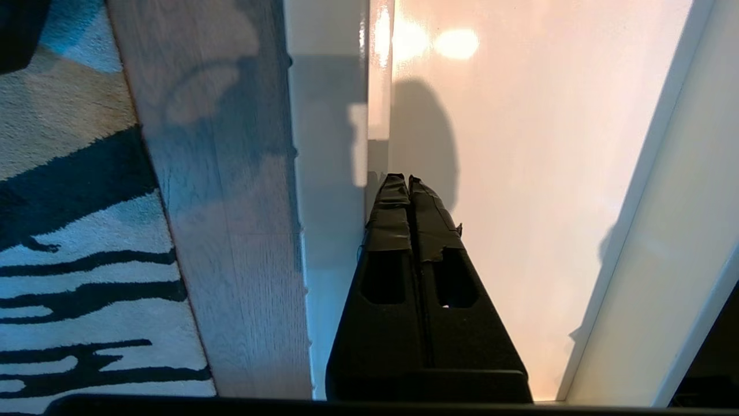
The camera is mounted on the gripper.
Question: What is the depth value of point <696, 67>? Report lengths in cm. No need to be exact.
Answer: 22 centimetres

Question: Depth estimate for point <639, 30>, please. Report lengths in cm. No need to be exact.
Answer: 21 centimetres

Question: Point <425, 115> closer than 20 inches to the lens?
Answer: Yes

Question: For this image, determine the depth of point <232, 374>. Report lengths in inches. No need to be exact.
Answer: 27 inches

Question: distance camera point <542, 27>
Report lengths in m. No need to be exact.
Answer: 0.20 metres

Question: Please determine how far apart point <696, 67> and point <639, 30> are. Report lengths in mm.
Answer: 45 millimetres

